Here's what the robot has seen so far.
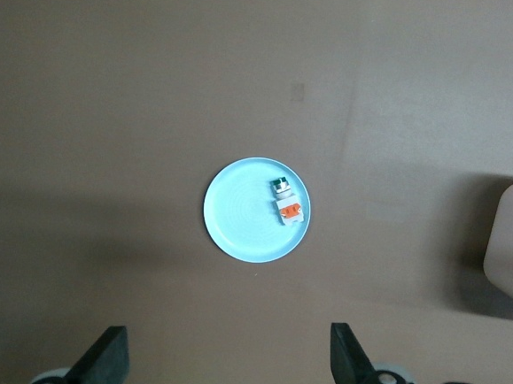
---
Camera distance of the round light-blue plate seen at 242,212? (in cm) 60.5
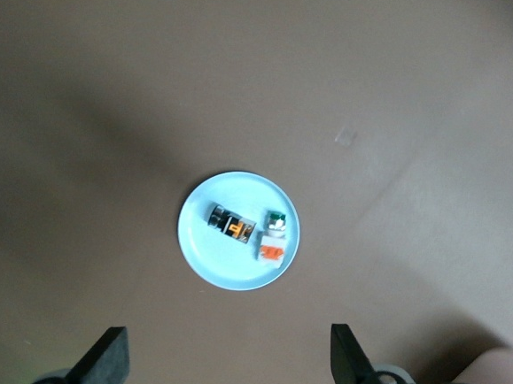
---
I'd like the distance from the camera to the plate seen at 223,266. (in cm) 53.9
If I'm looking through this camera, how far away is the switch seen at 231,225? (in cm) 49.9
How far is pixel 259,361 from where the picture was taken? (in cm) 55.9
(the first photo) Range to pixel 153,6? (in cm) 57.4
